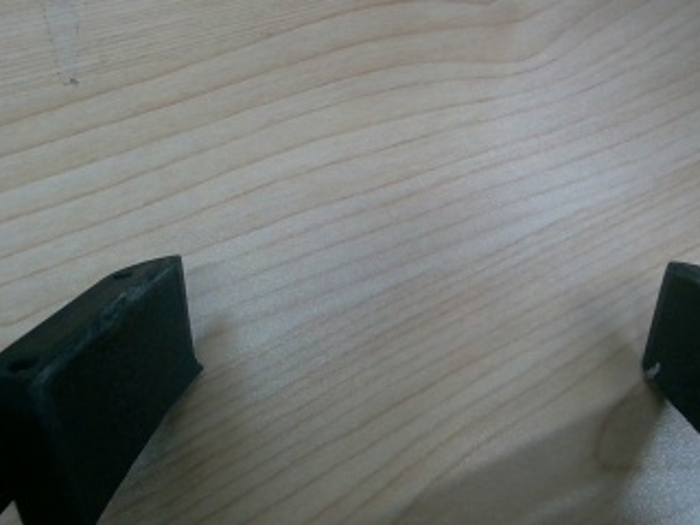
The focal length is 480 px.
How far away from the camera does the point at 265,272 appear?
0.11 m

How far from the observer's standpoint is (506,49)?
0.13 meters

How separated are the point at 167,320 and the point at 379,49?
98 millimetres

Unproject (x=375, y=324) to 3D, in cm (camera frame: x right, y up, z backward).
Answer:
(0.5, -1.3, -10.2)

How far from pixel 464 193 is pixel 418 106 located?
0.096ft

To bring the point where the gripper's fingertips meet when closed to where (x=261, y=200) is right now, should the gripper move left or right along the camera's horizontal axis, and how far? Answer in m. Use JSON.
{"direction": "left", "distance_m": 0.037}

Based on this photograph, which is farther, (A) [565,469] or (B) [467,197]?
(B) [467,197]

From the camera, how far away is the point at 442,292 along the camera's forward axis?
10.4 centimetres

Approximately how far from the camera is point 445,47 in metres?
0.14

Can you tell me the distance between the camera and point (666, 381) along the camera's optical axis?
0.08 meters

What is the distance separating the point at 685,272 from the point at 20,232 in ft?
0.45

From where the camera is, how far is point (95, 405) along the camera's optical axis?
0.06 meters

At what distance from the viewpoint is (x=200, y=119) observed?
12.6 cm

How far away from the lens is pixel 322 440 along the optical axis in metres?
0.09

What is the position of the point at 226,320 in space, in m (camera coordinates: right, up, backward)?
(-0.026, -0.012, -0.104)

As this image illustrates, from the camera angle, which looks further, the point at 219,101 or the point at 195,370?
the point at 219,101

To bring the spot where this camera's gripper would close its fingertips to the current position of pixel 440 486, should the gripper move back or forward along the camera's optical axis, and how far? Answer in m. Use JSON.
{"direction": "back", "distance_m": 0.025}

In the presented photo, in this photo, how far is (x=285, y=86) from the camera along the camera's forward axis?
0.428 ft

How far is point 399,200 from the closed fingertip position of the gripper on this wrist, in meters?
0.02

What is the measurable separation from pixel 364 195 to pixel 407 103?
0.03 m

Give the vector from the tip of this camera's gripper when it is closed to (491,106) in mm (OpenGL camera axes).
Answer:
(22, 49, -12)

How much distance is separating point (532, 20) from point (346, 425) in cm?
12.6

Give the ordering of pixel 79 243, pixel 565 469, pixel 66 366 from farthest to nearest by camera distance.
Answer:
pixel 79 243 > pixel 565 469 > pixel 66 366

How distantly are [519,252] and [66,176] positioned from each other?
0.11 m

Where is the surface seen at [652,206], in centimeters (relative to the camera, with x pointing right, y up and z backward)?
(7.3, 1.4, -11.1)

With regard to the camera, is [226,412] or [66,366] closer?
[66,366]

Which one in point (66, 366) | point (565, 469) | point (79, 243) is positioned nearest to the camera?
point (66, 366)
